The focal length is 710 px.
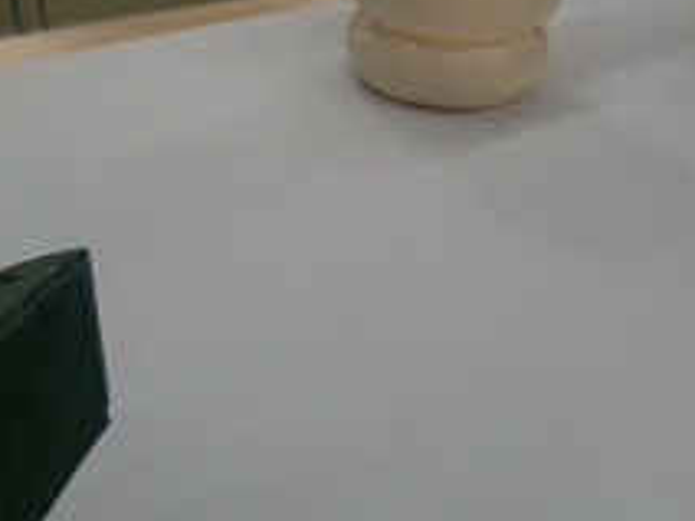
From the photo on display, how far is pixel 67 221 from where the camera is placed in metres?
0.258

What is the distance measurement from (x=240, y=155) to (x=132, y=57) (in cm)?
13.0

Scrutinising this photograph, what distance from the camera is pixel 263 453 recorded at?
17.6 centimetres

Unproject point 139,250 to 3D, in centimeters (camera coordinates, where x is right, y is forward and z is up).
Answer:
(-7.0, 24.4, 0.3)

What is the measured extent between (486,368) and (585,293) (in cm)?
5.2

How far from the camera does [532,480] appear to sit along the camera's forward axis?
0.171 metres

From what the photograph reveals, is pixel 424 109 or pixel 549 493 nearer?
pixel 549 493

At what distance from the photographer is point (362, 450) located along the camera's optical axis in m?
0.177

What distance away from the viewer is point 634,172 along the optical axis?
0.297m

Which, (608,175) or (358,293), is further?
(608,175)

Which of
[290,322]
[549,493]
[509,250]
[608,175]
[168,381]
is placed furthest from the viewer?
[608,175]

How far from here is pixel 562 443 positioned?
18.0 centimetres

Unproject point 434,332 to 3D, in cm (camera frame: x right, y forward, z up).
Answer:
(2.6, 21.4, -2.2)

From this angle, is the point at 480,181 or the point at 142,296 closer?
the point at 142,296

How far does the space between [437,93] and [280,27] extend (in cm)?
14.8

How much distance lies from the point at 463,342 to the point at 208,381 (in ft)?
0.244

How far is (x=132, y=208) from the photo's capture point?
0.877ft

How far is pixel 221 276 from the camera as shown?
23.4 centimetres

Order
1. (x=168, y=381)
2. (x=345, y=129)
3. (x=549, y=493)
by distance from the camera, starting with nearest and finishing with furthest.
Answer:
1. (x=549, y=493)
2. (x=168, y=381)
3. (x=345, y=129)

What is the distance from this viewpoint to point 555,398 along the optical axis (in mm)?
193

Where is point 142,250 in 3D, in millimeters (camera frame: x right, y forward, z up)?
(-69, 244, 3)

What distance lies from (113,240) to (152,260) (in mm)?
19
